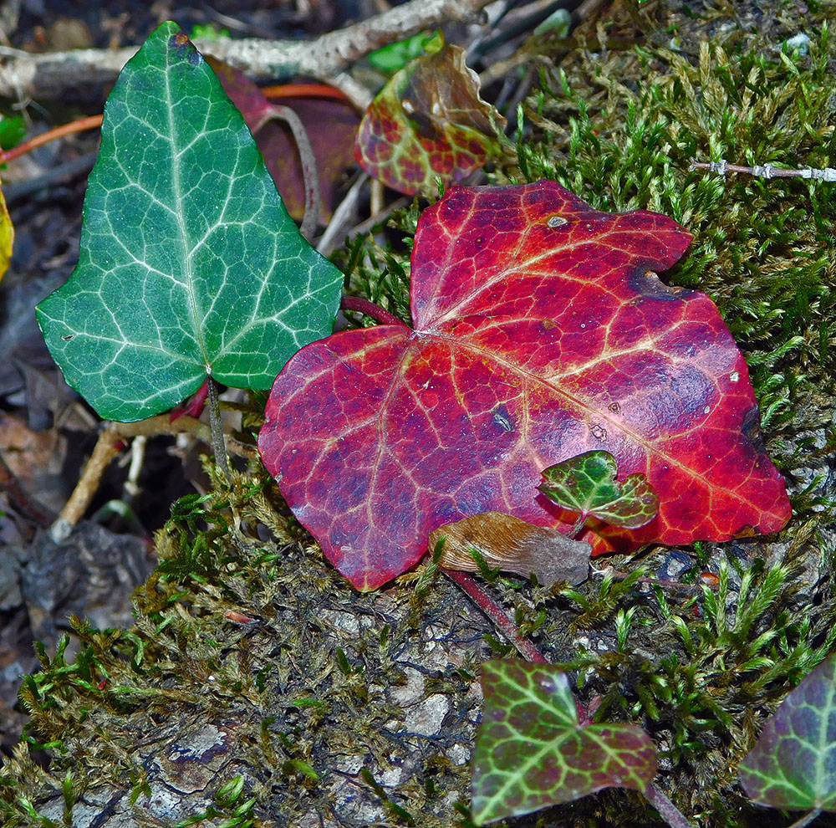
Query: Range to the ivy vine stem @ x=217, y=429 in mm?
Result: The estimated depth of the ivy vine stem @ x=217, y=429 from the camera is 142 mm.
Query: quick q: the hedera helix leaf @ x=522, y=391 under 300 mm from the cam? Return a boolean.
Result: True
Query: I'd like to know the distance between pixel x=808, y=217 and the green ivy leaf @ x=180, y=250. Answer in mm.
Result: Measured in 3D, the distance from pixel x=808, y=217 to the green ivy leaf @ x=180, y=250 is 90 mm.
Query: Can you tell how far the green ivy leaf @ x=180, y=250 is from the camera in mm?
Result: From the lens, the green ivy leaf @ x=180, y=250 is about 134 mm away.
